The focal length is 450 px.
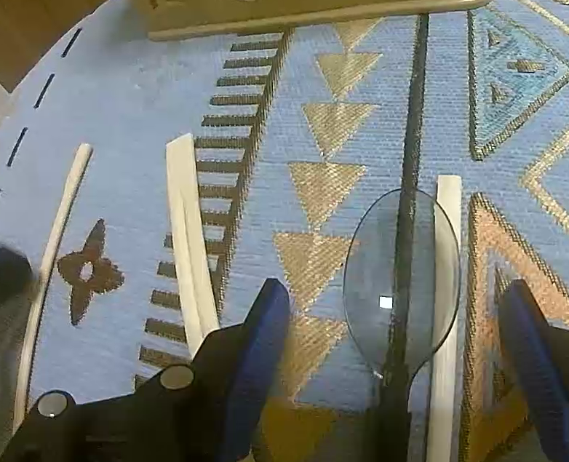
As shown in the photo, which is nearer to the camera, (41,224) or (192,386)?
(192,386)

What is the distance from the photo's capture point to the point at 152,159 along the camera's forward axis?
0.612 ft

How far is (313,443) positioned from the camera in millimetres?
121

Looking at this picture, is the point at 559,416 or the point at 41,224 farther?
the point at 41,224

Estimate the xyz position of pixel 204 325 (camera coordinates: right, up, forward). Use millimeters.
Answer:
(-27, -31, 145)

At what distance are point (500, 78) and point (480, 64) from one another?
1.1cm

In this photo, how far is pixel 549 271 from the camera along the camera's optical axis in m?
0.114

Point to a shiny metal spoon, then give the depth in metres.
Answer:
(400, 271), 0.131 metres

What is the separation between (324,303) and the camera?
13.6 centimetres

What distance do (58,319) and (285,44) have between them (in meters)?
0.155

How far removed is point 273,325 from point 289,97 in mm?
99

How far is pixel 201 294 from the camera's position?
15.0cm

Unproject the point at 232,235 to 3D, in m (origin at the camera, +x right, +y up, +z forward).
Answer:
(-0.018, -0.002, 0.157)

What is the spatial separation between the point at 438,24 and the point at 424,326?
0.124 m

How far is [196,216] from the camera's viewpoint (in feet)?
0.537

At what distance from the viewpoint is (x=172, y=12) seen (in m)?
0.204

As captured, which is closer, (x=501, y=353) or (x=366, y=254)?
(x=501, y=353)

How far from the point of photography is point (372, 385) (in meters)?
0.121
